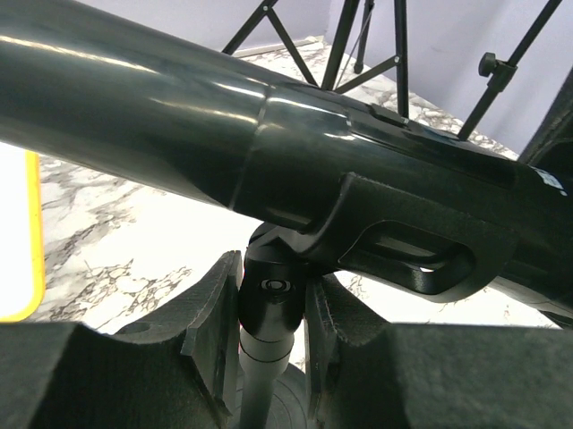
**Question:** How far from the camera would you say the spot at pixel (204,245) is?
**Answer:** 340 millimetres

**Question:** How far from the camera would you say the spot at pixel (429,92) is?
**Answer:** 686 millimetres

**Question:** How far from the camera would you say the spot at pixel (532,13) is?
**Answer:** 530 millimetres

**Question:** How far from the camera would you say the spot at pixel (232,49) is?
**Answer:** 463 millimetres

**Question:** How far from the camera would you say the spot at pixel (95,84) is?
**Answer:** 72 millimetres

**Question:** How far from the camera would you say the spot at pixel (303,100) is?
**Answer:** 81 millimetres

